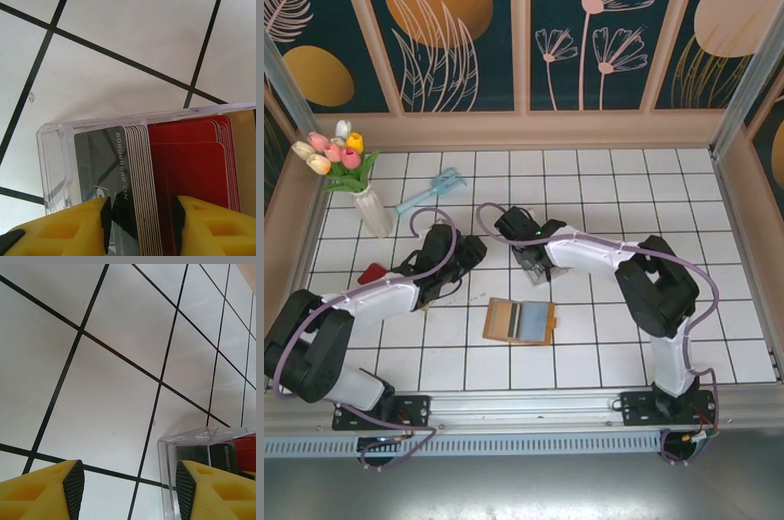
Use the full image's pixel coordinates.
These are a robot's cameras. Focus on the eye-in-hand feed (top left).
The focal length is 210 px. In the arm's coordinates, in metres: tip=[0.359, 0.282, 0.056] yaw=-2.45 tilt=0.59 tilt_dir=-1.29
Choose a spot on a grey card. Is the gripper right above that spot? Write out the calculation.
Grey card: at (98, 165)
Spot straight below the gripper: (142, 207)
Offset right in the image: about -0.018 m
Offset up in the image: about 0.019 m
Image right, in the arm's axes = (cos(yaw), sin(yaw)) = (cos(-2.45), sin(-2.45)) = (-0.770, -0.638)
Image up, in the arm's axes = (-sin(yaw), cos(yaw)) = (0.638, -0.770)
Move = offset right * image right + offset up * image up = -0.018 * (-0.770, -0.638) + 0.019 * (0.638, -0.770) = (0.026, -0.003) m
Goal = tip + move = (0.359, 0.282) + (0.026, -0.003) = (0.385, 0.279) m
Length of the move = sqrt(0.026^2 + (-0.003)^2) = 0.026 m
Lined up (within 0.02 m)? 0.026 >= 0.02, so no
